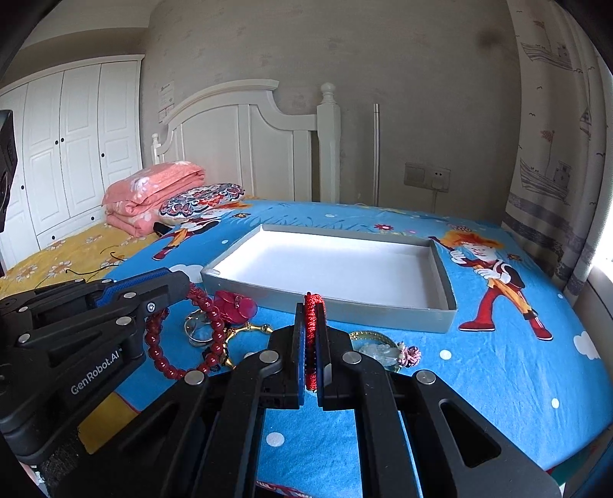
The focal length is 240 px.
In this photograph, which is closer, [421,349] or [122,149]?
[421,349]

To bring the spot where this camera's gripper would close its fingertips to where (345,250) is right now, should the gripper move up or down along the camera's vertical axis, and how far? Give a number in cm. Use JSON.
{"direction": "up", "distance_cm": 4.1}

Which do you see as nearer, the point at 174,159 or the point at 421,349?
the point at 421,349

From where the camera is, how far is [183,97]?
1.195 metres

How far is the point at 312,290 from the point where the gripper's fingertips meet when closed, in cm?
15.8

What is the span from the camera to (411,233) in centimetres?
44.2

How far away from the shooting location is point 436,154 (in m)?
0.718

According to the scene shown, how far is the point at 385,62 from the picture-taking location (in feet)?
2.110

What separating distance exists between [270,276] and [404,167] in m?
0.727

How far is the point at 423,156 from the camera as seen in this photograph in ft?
2.443

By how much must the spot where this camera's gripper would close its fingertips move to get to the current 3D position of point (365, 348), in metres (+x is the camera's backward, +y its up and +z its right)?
(-0.063, -0.047, 0.049)

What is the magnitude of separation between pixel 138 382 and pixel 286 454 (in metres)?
0.152

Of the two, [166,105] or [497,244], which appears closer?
[497,244]

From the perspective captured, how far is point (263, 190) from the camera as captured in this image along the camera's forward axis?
1109mm

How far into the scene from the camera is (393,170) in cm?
82.5

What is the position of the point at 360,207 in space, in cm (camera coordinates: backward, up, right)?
(-58.4, 11.8, 13.2)

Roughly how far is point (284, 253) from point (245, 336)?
0.563 feet

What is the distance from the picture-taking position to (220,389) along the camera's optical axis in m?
0.065

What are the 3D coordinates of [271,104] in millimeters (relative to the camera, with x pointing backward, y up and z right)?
(-900, 671, -165)

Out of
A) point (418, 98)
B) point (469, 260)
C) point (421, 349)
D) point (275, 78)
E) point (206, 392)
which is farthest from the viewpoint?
point (275, 78)

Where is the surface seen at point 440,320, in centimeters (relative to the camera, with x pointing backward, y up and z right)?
(-20.0, -6.5, 13.0)

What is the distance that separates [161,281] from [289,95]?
3.456 ft

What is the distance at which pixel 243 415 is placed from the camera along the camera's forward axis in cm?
5.1

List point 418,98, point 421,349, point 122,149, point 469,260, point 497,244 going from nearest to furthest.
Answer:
1. point 421,349
2. point 469,260
3. point 497,244
4. point 418,98
5. point 122,149

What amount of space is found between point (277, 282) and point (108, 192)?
5.094ft

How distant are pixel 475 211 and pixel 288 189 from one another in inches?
31.39

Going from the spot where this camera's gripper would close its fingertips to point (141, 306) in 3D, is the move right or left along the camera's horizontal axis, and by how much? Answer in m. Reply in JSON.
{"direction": "left", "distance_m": 0.084}
